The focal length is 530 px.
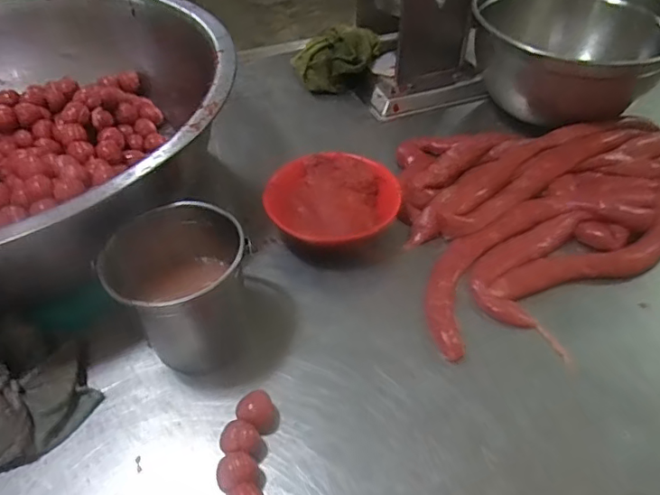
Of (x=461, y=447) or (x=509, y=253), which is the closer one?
(x=461, y=447)

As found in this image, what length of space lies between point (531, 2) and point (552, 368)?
605 mm

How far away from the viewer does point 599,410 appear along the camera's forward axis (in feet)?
1.731

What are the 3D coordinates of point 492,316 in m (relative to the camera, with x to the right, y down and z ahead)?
(0.183, 0.078, 0.599)

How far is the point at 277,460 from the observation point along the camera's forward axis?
49.6 centimetres

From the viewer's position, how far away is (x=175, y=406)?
0.541m

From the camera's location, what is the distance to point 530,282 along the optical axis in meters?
0.610

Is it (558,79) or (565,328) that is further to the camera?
(558,79)

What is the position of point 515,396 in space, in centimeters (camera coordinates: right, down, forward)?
(18.4, 14.9, 53.1)

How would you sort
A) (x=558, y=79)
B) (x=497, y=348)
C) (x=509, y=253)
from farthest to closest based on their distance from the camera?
1. (x=558, y=79)
2. (x=509, y=253)
3. (x=497, y=348)

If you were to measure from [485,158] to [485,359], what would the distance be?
31.7 cm

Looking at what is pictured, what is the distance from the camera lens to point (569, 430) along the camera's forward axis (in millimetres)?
510

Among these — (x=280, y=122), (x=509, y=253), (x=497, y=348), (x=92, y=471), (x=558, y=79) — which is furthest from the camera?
(x=280, y=122)

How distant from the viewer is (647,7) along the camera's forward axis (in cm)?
81.6

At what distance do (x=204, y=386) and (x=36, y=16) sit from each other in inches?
27.51

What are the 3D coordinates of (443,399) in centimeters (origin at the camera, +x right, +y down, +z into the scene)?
(11.3, 15.1, 53.0)

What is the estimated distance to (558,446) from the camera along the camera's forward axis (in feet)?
1.635

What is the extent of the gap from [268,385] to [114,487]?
168 millimetres

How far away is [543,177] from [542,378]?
310 millimetres

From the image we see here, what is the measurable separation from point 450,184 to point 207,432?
17.61 inches

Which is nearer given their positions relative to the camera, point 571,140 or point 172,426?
point 172,426

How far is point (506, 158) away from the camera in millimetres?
750

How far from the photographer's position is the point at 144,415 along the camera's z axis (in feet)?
1.758
